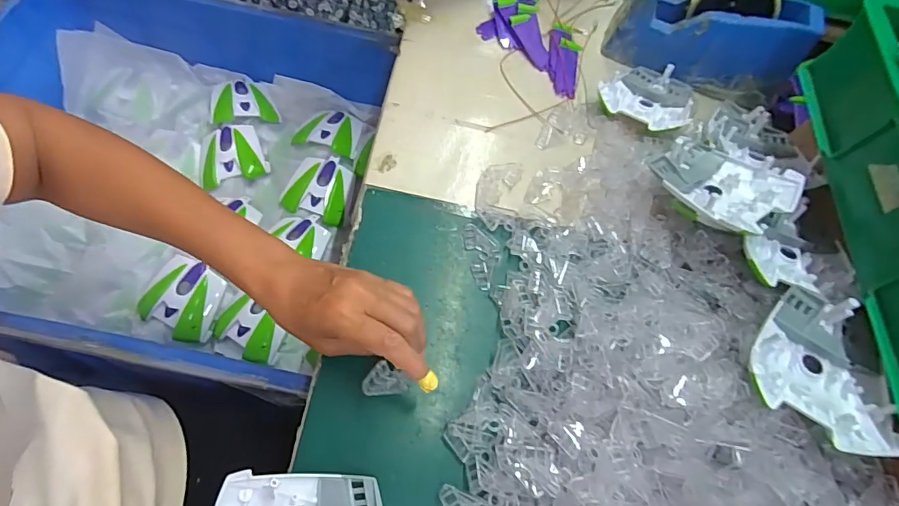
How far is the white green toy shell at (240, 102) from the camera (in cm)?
70.4
